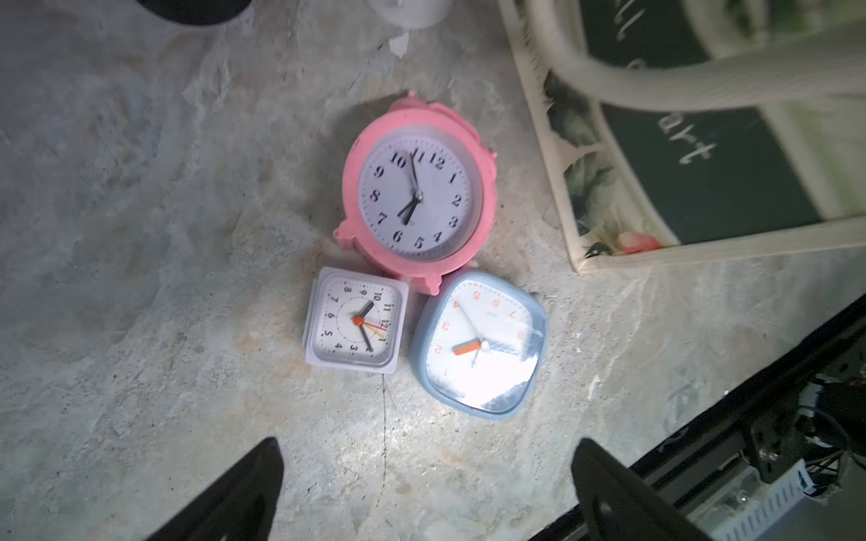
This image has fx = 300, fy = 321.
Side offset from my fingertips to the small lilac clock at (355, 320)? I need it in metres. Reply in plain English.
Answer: The arm's lateral step to align the jaws with the small lilac clock at (355, 320) is 0.050 metres to the left.
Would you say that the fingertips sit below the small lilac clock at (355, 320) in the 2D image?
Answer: Yes.
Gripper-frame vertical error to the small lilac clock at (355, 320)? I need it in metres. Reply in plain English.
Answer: The up/down move of the end effector in its own frame that lines it up with the small lilac clock at (355, 320) is 0.033 metres down.
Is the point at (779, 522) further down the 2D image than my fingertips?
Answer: Yes.
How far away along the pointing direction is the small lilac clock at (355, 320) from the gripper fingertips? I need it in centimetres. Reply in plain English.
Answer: For the fingertips to be even with the small lilac clock at (355, 320), the arm must advance 11.4 centimetres.
